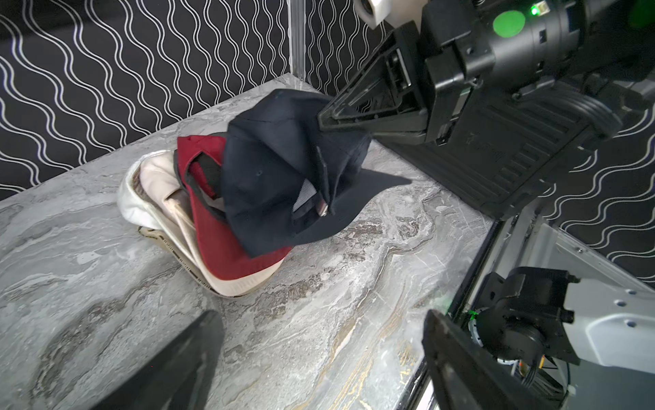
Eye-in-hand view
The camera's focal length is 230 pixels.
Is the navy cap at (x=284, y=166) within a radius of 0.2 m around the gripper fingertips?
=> yes
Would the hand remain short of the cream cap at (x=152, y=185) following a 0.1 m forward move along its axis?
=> yes
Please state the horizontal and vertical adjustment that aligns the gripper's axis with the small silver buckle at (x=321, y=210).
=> To line the gripper up with the small silver buckle at (x=321, y=210) in its own frame, it should move 0.001 m left and 0.023 m down.
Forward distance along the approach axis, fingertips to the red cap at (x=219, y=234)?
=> Looks like 0.180 m.
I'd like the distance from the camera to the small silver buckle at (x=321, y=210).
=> Approximately 0.217 m.
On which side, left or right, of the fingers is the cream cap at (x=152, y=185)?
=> left
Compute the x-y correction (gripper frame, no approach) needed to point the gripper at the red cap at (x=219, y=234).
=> The in-plane displacement from the gripper axis to the red cap at (x=219, y=234) amounts to 0.134 m left and 0.090 m down.
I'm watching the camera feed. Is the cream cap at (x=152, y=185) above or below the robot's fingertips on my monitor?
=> The cream cap at (x=152, y=185) appears above the robot's fingertips in the image.
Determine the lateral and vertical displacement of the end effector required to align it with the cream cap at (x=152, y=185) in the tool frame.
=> To line the gripper up with the cream cap at (x=152, y=185) in its own frame, it should move 0.240 m left and 0.048 m down.
